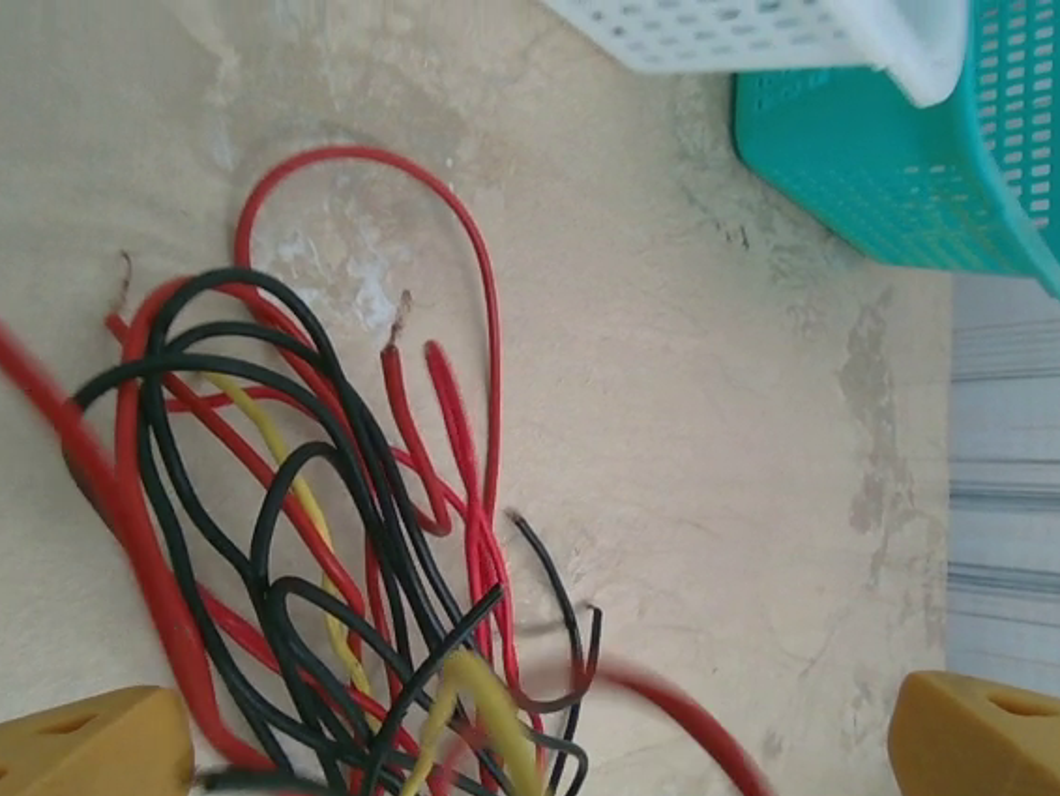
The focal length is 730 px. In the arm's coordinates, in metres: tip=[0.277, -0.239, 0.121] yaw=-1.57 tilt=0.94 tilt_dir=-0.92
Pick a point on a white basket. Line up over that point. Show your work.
White basket: pixel (914, 38)
Spot straight below the gripper: (202, 615)
Offset right in the image ≈ 0.143 m
Offset up in the image ≈ 0.154 m
Image right, in the arm's axes = (cos(yaw), sin(yaw)) = (cos(-1.57), sin(-1.57)) = (0.001, -1.000)
Image up, in the arm's axes = (-sin(yaw), cos(yaw)) = (1.000, 0.001)
Move = offset right × image right + offset up × image up = 0.143 × (0.001, -1.000) + 0.154 × (1.000, 0.001) = (0.154, -0.143) m
Goal = tip + move = (0.277, -0.239) + (0.154, -0.143) = (0.431, -0.382) m
Length of the move = √(0.154² + (-0.143)²) = 0.210 m
Lined up already (within 0.02 m)? 0.210 ≥ 0.02, so no
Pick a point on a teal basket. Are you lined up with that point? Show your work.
Teal basket: pixel (969, 182)
Spot straight below the gripper: (202, 615)
Offset right in the image ≈ 0.231 m
Offset up in the image ≈ 0.143 m
Image right, in the arm's axes = (cos(yaw), sin(yaw)) = (cos(-1.57), sin(-1.57)) = (0.001, -1.000)
Image up, in the arm's axes = (-sin(yaw), cos(yaw)) = (1.000, 0.001)
Move = offset right × image right + offset up × image up = 0.231 × (0.001, -1.000) + 0.143 × (1.000, 0.001) = (0.143, -0.231) m
Goal = tip + move = (0.277, -0.239) + (0.143, -0.231) = (0.420, -0.470) m
Length of the move = √(0.143² + (-0.231)²) = 0.272 m
Lined up (within 0.02 m)? 0.272 ≥ 0.02, so no
